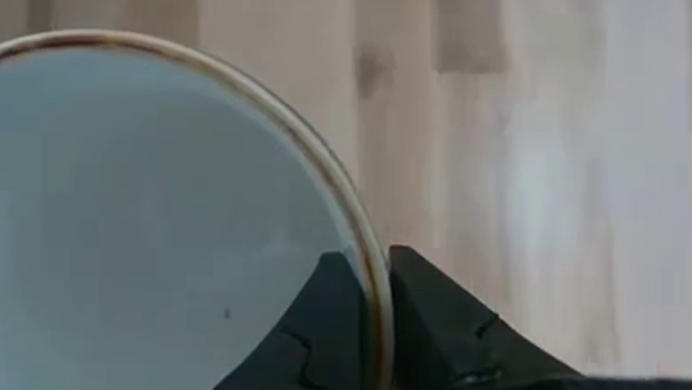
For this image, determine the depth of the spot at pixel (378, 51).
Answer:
32.3cm
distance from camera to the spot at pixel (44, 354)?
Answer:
12.0cm
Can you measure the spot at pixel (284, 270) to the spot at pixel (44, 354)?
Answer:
5.5cm
